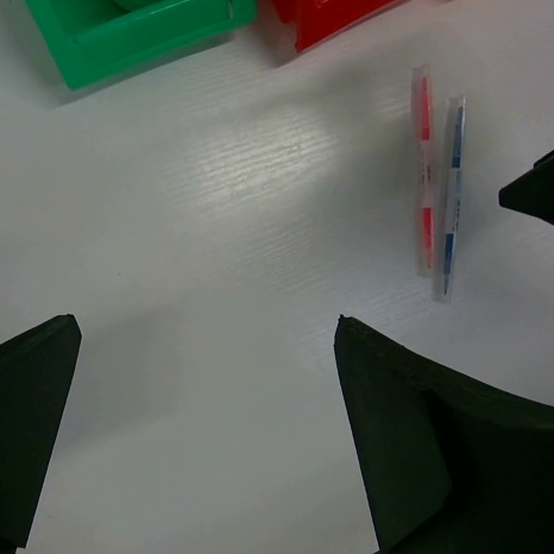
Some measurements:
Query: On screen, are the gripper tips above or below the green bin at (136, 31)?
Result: below
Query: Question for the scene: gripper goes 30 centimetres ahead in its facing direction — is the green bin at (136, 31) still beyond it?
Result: nope
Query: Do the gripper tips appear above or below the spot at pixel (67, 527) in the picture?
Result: above
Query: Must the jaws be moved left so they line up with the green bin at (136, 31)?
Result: yep
